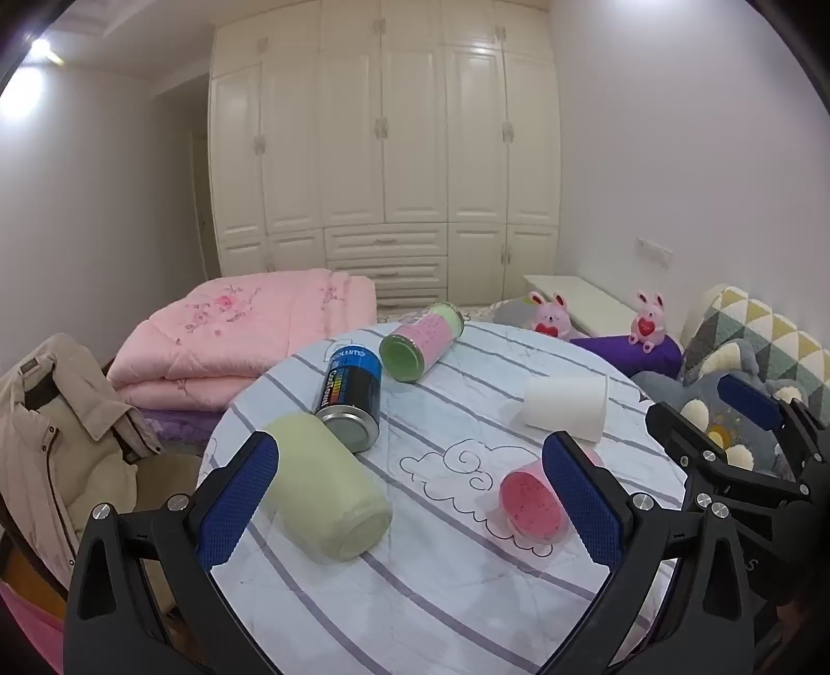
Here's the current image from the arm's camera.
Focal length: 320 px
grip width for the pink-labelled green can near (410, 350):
6.1 centimetres
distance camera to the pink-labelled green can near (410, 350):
38.4 centimetres
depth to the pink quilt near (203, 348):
80.3 centimetres
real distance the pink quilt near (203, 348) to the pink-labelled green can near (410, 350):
73.7 centimetres
